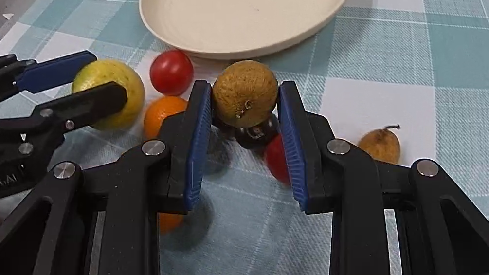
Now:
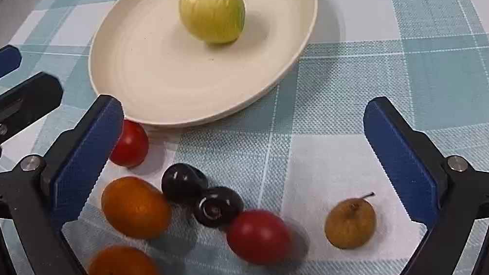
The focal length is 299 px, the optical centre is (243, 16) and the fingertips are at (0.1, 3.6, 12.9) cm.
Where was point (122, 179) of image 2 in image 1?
[166, 101]
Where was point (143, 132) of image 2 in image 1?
[189, 63]
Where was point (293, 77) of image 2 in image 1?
[329, 30]
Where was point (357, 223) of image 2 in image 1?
[385, 147]
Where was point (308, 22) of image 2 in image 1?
out of view
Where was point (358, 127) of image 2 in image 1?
[385, 76]
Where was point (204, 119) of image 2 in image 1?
[247, 51]
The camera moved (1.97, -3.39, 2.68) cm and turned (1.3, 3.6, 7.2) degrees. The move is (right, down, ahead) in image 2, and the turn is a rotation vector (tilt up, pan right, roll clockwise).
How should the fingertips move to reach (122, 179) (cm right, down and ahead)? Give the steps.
Same point in image 1: (166, 101)
Lens distortion: too large to triangulate
Depth by eye: about 13.8 cm
Right of the camera: about -6.7 cm
Down from the camera: about 9.0 cm
Offset = (right, down, depth) - fingertips = (-6.7, 9.0, 13.8) - (0.1, 3.6, 12.9) = (-6.8, 5.4, 0.9) cm
Would closing now pinch that exact spot? no
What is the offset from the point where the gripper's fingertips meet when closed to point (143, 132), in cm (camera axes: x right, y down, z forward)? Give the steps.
Same point in image 1: (189, 63)
Lens distortion: too large to triangulate
Depth by eye: about 17.8 cm
Right of the camera: about -6.5 cm
Down from the camera: about 7.6 cm
Offset = (right, down, depth) - fingertips = (-6.5, 7.6, 17.8) - (0.1, 3.6, 12.9) = (-6.6, 4.0, 4.9) cm
Would closing now pinch that exact spot? no
